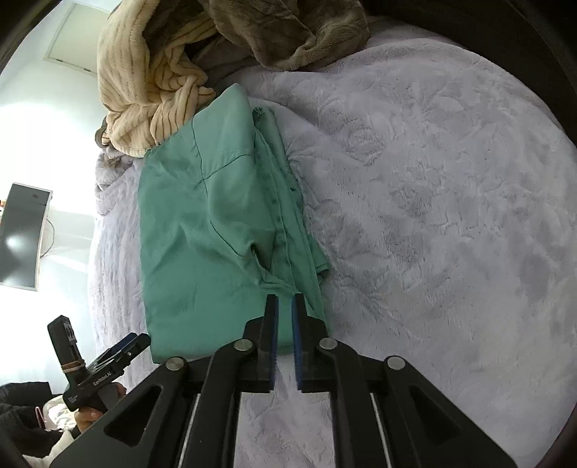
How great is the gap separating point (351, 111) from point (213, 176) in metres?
0.152

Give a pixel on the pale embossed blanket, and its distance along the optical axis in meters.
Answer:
[432, 215], 0.147 meters

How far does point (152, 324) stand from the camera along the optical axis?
9.01 inches

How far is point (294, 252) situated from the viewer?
17.0cm

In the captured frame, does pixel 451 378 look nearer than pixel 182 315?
Yes

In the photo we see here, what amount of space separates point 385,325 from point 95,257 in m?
0.945

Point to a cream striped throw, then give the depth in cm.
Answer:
(144, 90), 24.7 cm

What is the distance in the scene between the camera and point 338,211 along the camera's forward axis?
18.3 cm

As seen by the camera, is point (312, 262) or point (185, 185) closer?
point (312, 262)

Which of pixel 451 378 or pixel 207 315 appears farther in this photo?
pixel 207 315

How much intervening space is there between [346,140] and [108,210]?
81.8cm

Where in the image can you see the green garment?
(216, 230)

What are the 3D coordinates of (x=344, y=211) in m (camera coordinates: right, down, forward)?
(0.050, -0.027, 0.180)

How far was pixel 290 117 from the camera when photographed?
224 millimetres

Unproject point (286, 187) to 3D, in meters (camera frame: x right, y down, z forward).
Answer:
(0.001, -0.049, 0.189)

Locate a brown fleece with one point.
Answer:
(288, 32)

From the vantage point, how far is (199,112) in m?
0.228

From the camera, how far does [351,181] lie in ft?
0.597

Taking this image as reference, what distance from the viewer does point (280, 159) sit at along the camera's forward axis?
0.207m

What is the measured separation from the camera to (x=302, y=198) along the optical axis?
7.82 inches

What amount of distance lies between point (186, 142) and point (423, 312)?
30.9 centimetres
